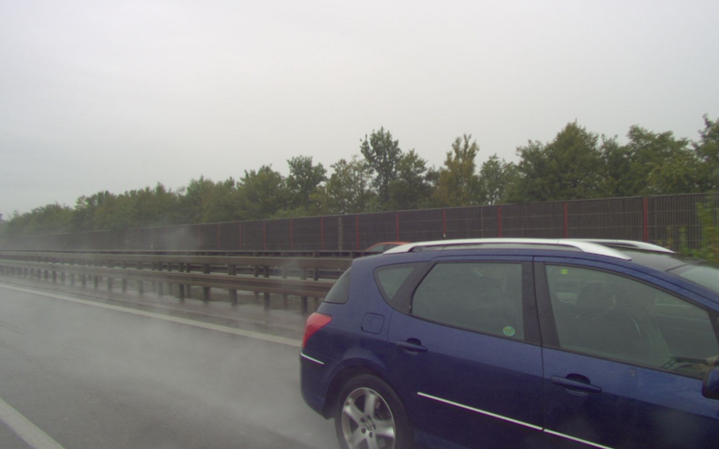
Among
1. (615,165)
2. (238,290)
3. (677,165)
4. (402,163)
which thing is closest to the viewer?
(238,290)

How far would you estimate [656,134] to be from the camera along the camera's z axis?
29.0m

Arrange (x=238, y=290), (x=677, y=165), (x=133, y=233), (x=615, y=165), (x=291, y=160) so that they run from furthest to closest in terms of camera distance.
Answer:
(x=133, y=233) > (x=291, y=160) > (x=615, y=165) > (x=677, y=165) > (x=238, y=290)

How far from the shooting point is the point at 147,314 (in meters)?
11.1

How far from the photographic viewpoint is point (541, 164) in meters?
29.1

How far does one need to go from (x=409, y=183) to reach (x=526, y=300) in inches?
1407

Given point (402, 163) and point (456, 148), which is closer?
point (456, 148)

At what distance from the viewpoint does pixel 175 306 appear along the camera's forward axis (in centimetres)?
1254

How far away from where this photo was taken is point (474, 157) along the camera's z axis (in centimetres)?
3654

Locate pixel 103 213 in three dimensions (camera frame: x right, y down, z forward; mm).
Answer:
(-39321, -1610, 80251)

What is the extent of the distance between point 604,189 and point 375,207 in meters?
16.6

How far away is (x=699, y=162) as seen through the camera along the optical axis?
24.8 meters

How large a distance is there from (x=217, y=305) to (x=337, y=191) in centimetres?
3245

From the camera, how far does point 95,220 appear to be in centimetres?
8041

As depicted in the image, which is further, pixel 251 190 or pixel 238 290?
pixel 251 190

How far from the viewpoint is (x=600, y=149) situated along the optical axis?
29.8 meters

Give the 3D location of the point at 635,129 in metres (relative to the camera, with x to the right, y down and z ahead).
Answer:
(16.39, -5.49, 29.42)

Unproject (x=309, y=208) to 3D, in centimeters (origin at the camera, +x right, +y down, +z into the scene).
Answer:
(-477, -149, 4933)

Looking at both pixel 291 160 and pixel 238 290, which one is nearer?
pixel 238 290

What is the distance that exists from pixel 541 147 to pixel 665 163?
21.5 ft

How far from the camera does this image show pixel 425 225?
111ft

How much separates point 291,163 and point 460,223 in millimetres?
23375

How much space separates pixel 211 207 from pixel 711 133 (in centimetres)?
4555
